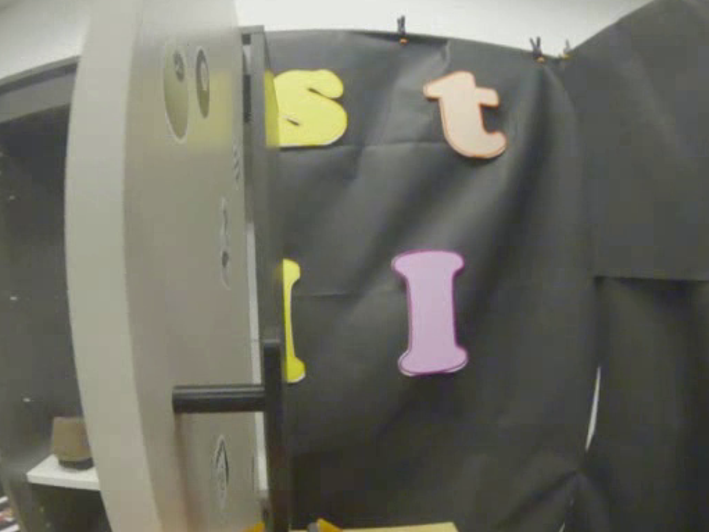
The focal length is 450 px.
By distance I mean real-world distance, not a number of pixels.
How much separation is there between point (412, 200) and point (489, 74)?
51.0 cm

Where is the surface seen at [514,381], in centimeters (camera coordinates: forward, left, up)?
(99.8, -39.3, -29.7)

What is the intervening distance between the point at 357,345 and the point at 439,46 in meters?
0.948

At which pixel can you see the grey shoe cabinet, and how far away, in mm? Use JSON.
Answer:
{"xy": [20, 304], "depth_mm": 519}

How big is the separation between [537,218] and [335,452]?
31.88 inches

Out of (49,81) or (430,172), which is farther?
(430,172)

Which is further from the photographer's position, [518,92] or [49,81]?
[518,92]

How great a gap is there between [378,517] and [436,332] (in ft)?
1.776

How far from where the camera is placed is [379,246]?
1000 mm

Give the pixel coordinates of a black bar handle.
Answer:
[272,428]

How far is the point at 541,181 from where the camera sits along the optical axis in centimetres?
106.0

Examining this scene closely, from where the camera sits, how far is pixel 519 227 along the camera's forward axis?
1.041 meters

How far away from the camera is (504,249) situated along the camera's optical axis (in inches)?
40.51

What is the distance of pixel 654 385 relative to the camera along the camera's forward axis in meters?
0.838

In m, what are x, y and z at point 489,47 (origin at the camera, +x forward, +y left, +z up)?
(1.090, -0.404, 0.737)

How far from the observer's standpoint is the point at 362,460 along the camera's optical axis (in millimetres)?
940

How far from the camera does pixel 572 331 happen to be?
102.2cm

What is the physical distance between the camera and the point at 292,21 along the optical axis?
1068 mm
